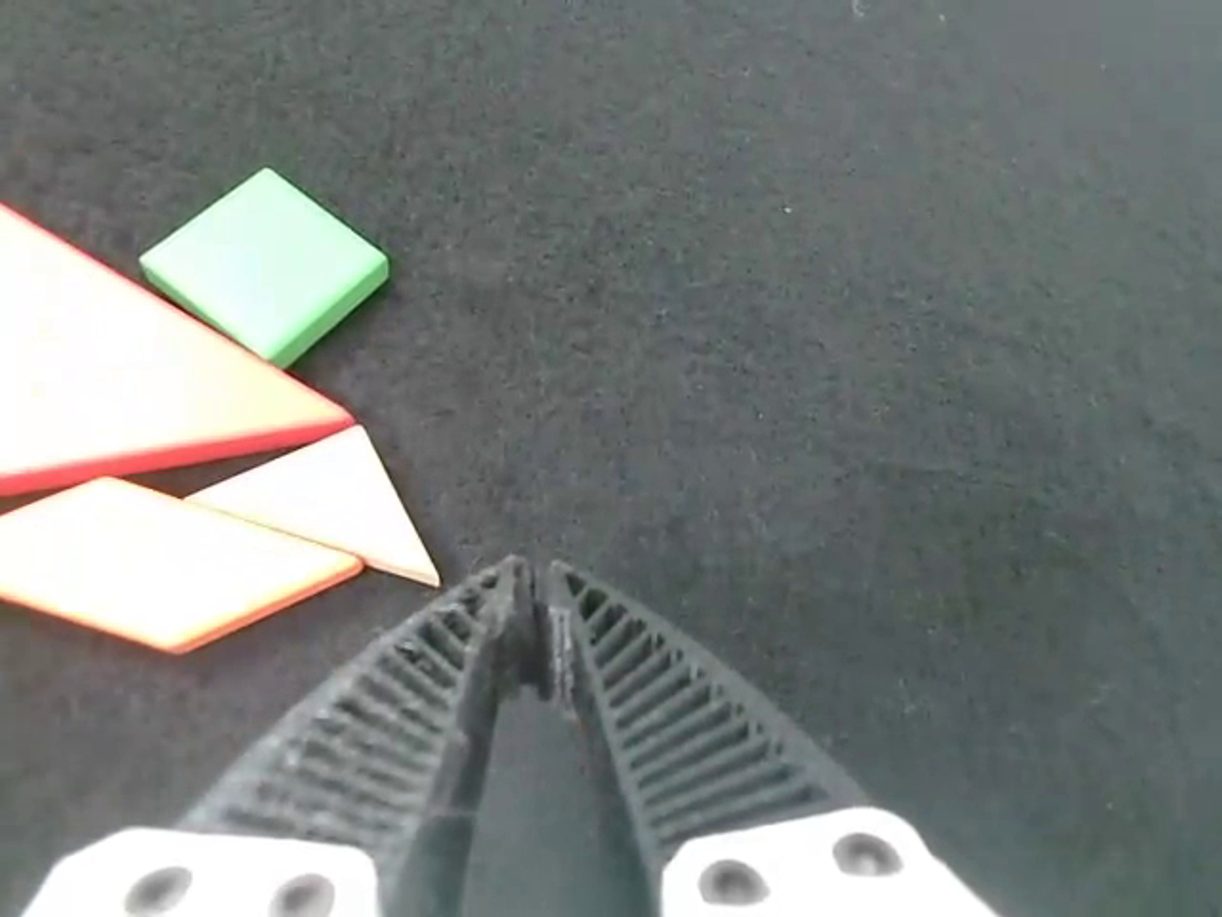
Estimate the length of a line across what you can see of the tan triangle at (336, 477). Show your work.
True size ≈ 2.3 cm
Edge pixels: (313, 542), (354, 427)
Apparent size = √((354 - 313)² + (542 - 427)²) = 122 px
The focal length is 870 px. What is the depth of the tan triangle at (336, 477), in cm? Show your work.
Distance = focal length × true size / apparent size = 870 × 2.3 / 122 = 16.4 cm
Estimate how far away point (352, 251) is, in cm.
17.9
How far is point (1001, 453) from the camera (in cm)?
18.8
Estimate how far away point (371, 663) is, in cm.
10.1
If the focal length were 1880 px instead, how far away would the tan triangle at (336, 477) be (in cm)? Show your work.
Distance = focal length × true size / apparent size = 1880 × 2.3 / 122 = 35.4 cm
